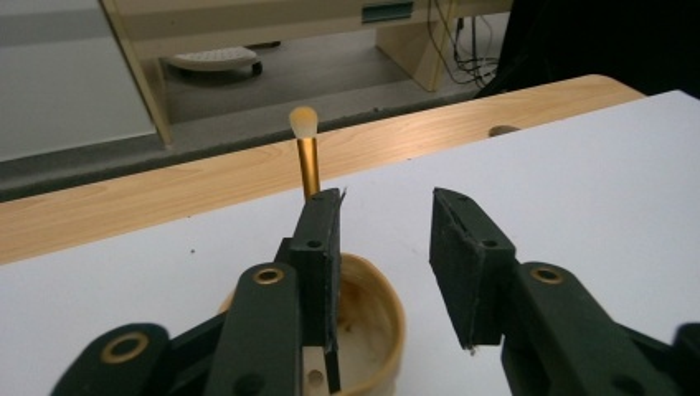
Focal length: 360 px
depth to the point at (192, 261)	10 in.
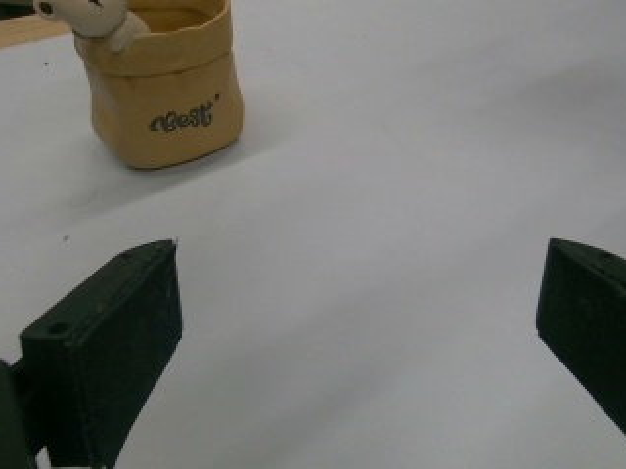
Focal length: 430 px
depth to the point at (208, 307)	8 in.
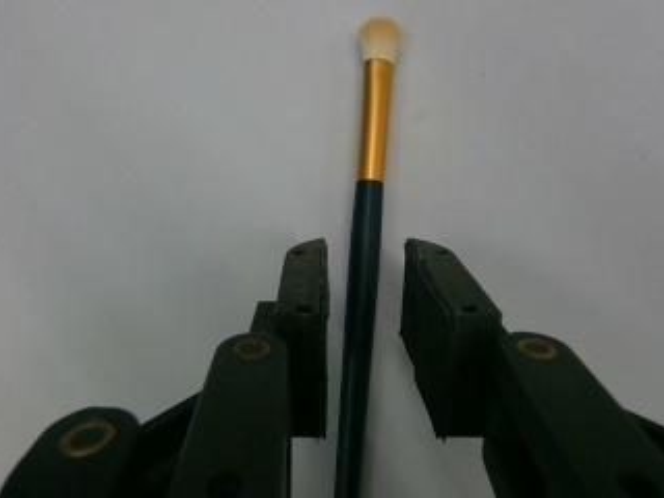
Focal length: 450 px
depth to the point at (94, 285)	5 in.
